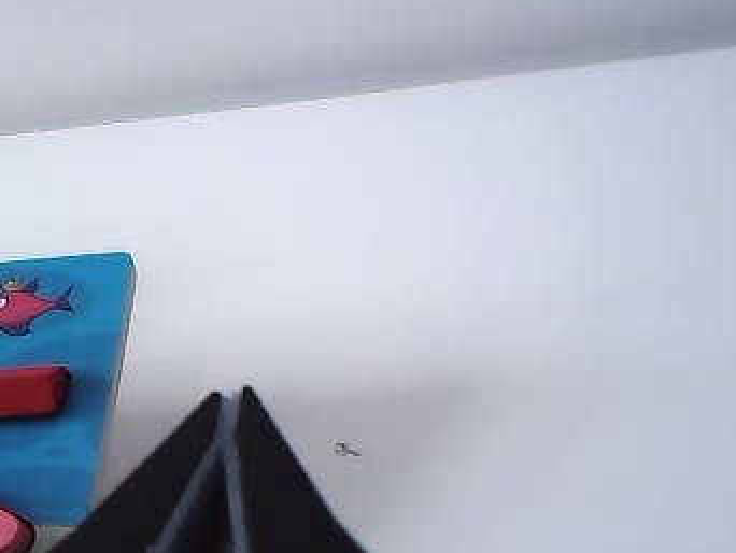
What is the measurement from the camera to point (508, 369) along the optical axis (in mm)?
349

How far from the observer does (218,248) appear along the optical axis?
0.44 meters

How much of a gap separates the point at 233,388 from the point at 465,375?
84 millimetres

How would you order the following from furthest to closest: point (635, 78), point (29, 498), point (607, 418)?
point (635, 78)
point (607, 418)
point (29, 498)

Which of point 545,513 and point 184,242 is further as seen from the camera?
point 184,242

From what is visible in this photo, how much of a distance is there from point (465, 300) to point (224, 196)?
0.15m

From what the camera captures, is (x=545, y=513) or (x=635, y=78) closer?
(x=545, y=513)

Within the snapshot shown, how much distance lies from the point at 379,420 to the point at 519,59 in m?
0.32

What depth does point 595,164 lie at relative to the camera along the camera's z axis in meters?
0.46

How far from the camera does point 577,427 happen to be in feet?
1.06

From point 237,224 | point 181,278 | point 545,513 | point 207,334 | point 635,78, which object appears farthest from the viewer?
point 635,78

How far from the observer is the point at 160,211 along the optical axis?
479 millimetres

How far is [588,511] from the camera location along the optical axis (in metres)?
0.29

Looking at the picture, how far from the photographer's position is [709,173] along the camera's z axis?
1.465ft

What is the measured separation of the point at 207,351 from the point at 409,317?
0.262ft

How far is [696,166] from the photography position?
0.45 meters

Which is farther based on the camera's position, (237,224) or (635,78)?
(635,78)

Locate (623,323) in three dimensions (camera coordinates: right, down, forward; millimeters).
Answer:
(92, 17, 363)

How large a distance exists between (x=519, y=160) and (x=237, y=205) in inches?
5.44

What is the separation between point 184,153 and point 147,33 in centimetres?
9.6

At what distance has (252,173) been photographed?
19.80 inches

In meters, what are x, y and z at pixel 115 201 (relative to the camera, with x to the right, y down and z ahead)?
(-0.131, -0.039, 0.498)

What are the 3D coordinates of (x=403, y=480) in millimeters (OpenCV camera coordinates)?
(11, 64, 309)
